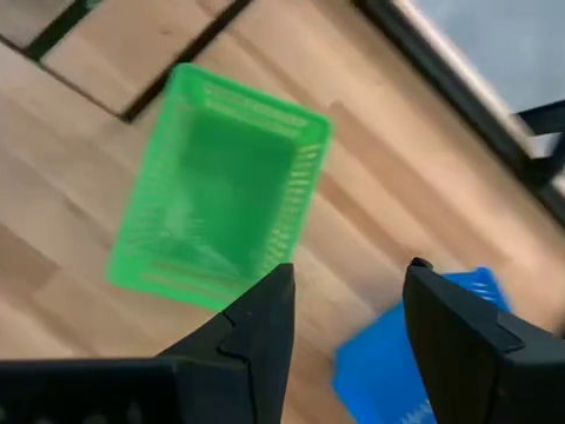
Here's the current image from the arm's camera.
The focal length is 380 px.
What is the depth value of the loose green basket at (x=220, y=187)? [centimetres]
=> 32.1 cm.
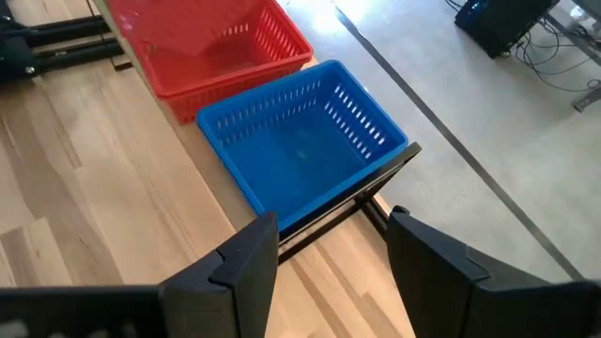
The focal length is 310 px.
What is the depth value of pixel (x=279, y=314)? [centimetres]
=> 38.2 cm.
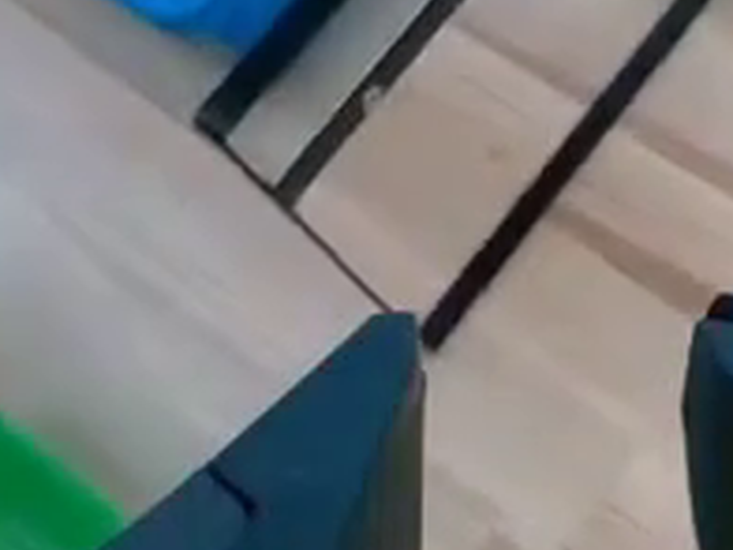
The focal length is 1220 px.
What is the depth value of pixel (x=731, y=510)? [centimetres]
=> 9.1 cm.
